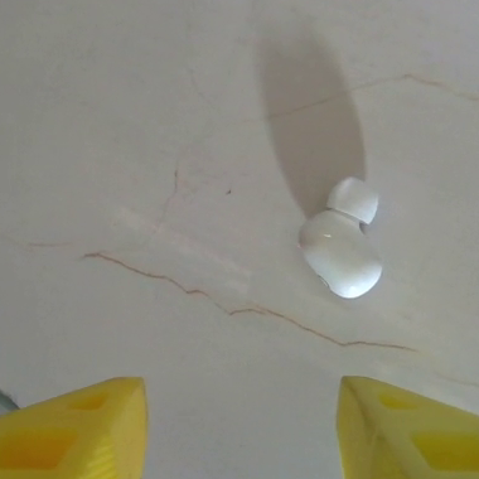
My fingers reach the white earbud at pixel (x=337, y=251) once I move 2.1 cm right, 1.7 cm up and 2.9 cm forward.
